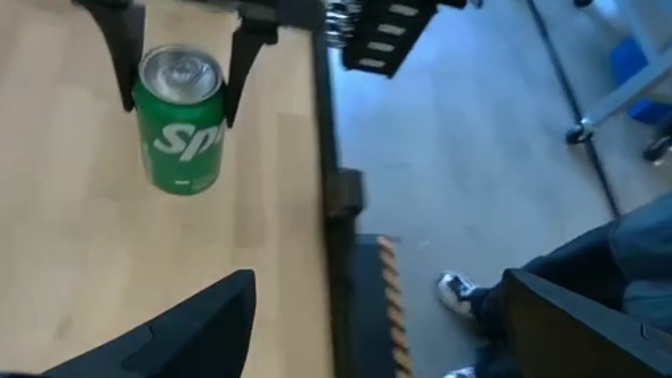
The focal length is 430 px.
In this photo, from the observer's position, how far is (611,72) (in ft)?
8.310

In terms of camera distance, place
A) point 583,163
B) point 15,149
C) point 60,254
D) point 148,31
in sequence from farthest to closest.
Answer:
point 583,163
point 148,31
point 15,149
point 60,254

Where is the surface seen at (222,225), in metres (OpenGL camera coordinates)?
(-0.116, -0.038, -0.438)

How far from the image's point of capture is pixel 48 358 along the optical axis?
13.18 inches

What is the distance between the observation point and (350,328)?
0.425m

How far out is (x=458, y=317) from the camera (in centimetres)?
142.1

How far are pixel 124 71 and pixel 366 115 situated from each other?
1.466 meters

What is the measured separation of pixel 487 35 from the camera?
89.86 inches

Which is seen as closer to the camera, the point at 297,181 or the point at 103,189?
the point at 103,189

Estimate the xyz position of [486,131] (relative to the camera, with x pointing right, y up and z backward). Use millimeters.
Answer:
(665, 255, -1923)

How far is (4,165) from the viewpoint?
395 millimetres

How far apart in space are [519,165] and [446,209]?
1.629ft

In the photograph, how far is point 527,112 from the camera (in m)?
2.086

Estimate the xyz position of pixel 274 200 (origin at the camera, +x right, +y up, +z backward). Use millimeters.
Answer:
(-67, -13, -472)

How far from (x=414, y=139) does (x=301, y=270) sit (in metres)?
1.389

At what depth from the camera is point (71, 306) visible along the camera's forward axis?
35.8 cm

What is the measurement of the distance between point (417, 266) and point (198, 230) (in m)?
1.144

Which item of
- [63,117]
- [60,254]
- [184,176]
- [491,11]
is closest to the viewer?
[184,176]

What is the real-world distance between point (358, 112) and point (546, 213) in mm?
891

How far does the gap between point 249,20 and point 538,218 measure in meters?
1.749

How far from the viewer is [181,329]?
2.77 inches

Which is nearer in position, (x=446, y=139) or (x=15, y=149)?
(x=15, y=149)

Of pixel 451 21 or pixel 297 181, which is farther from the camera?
pixel 451 21
